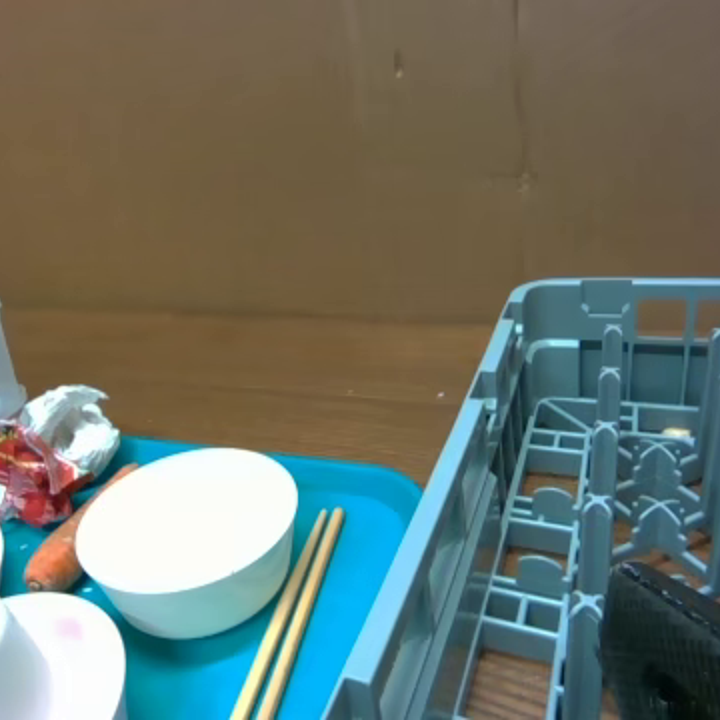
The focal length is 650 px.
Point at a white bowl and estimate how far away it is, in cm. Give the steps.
Position in the image: (185, 537)
Opposite edges: (77, 543), (291, 543)
Size in pixels = 291 - 77 = 214 px
Physical size: about 11.2 cm
Depth = focal length * physical size / size in pixels = 650 * 11.2 / 214 = 34.0 cm
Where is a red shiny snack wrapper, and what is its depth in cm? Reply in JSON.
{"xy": [15, 479], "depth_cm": 45.5}
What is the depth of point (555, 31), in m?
0.500
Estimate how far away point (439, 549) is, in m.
0.249
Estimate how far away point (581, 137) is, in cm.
52.5
